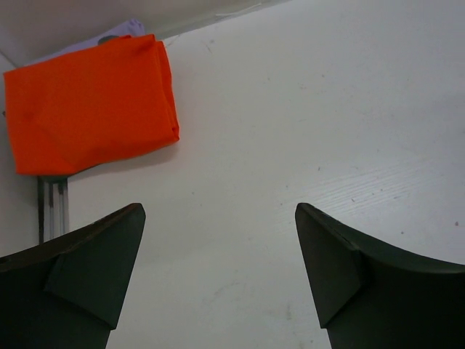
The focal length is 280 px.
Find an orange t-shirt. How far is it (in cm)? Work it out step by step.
Pixel: (91, 102)
Opposite edges: (74, 52), (106, 162)
Apparent size = √((106 − 74)² + (162 − 52)²) = 115 px
Real size ≈ 18.6 cm
Distance from the camera = focal length × real size / apparent size = 280 × 18.6 / 115 = 45.3 cm
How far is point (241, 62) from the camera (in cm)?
50.5
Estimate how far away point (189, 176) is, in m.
0.434
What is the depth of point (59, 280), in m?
0.078
